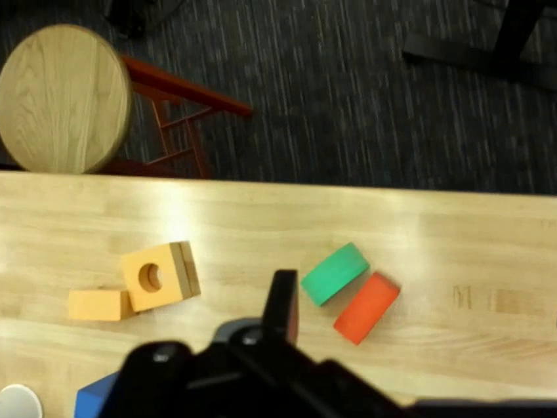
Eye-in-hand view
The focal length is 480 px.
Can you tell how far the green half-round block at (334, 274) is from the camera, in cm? 54.3 cm
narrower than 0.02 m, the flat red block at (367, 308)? no
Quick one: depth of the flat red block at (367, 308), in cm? 53.6 cm
